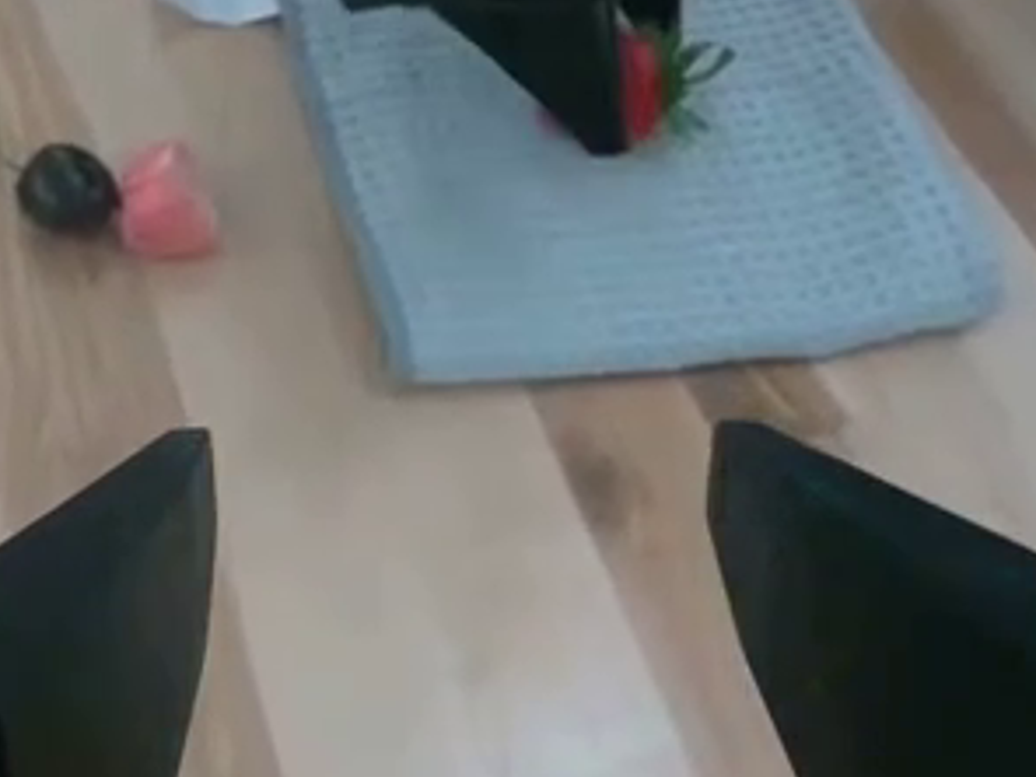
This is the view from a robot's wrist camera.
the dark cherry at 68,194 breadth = 2.6 cm.
